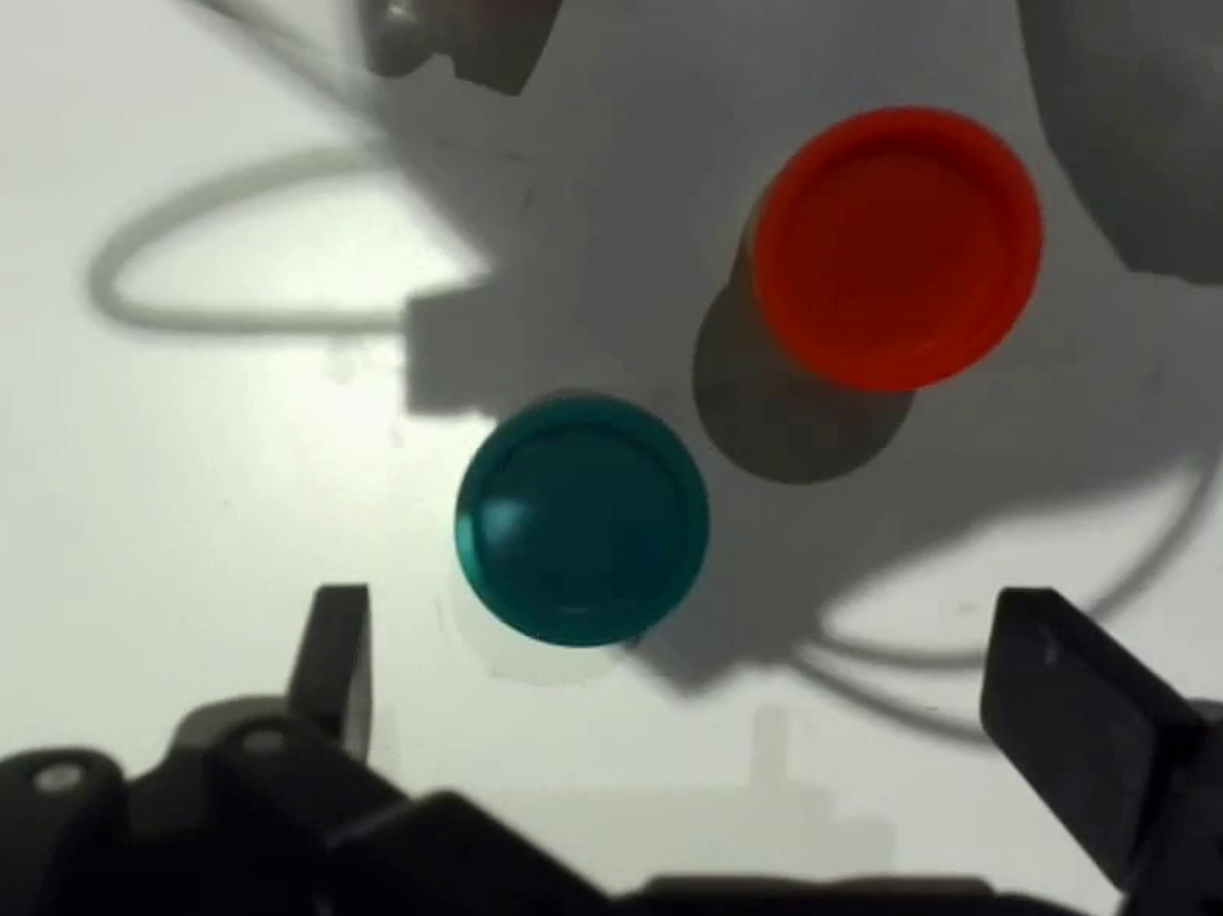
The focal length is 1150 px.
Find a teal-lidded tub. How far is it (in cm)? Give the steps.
Position in the image: (581, 520)
Opposite edges: (454, 520), (710, 520)
Apparent span = 710 − 454 = 256 px
Real span ≈ 5.0 cm
Depth = focal length × real span ÷ apparent span = 1150 × 5.0 ÷ 256 = 22.5 cm
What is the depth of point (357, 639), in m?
0.138
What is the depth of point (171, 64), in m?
0.262
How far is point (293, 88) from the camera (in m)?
0.261
